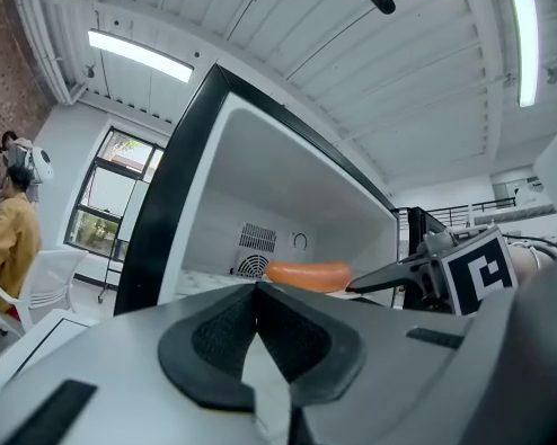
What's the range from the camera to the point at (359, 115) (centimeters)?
About 186.2 cm.
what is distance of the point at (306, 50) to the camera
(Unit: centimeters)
113.9 cm.
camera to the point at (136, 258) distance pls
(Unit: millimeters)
The depth is 68 mm.
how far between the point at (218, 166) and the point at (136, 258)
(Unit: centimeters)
approx 16.2 cm
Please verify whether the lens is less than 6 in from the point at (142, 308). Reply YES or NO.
YES
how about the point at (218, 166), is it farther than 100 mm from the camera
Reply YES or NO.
YES
